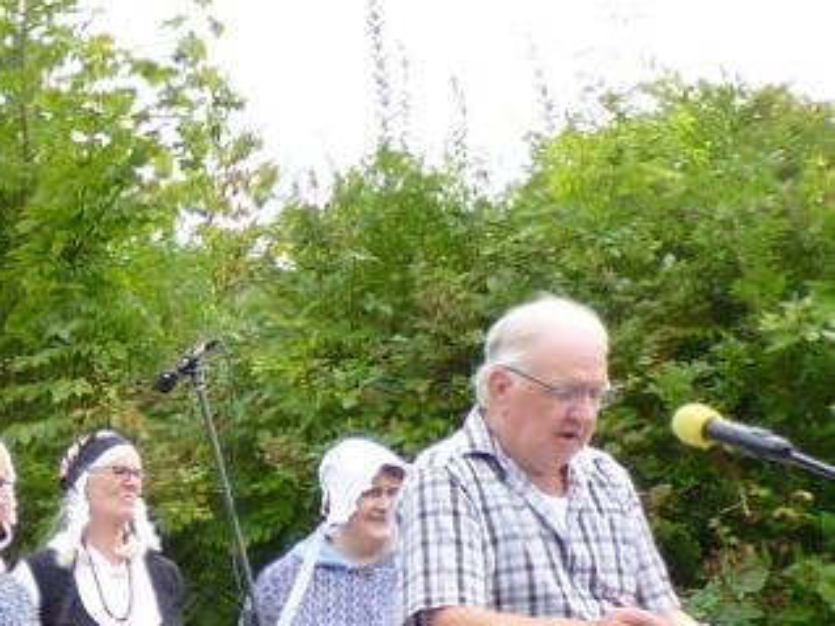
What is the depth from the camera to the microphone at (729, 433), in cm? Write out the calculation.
Edges: (672, 414), (785, 460)
Physical size parallel to the image plane ~ 22.3 cm
Size in the image = sqrt((785 - 672)**2 + (460 - 414)**2) = 122 px
Focal length ~ 2520 px
Depth = focal length * physical size / size in the image = 2520 * 22.3 / 122 = 460.6 cm
